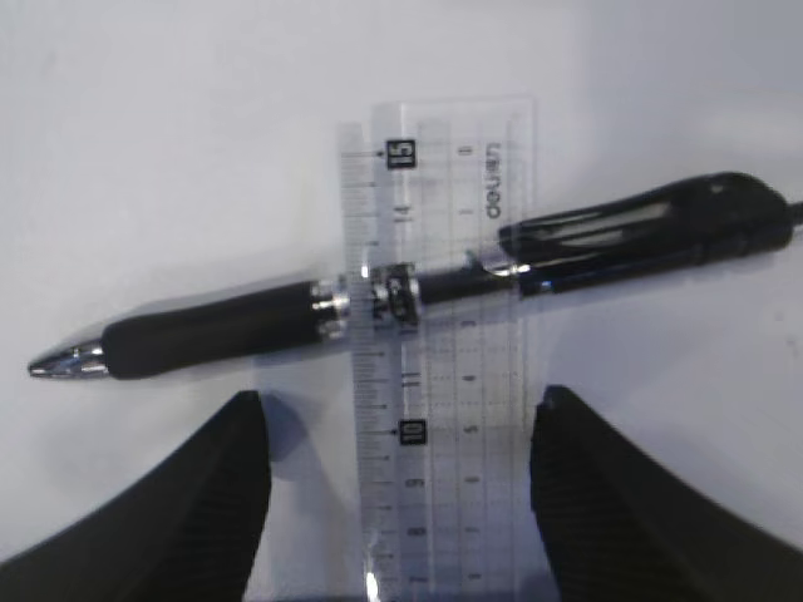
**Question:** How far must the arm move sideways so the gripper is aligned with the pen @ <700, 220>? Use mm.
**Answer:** Centering the tool tip on the pen @ <700, 220> calls for a sideways translation of 53 millimeters right.

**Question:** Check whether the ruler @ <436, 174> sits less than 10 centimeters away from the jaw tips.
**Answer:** yes

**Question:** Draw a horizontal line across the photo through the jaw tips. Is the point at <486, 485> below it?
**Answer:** Yes.

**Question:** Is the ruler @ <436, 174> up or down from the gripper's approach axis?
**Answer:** To aim directly at the ruler @ <436, 174>, the end effector must shift, in its own frame, up.

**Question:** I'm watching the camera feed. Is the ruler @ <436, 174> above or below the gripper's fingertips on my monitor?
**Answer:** In the photo, the ruler @ <436, 174> is above the gripper's fingertips.

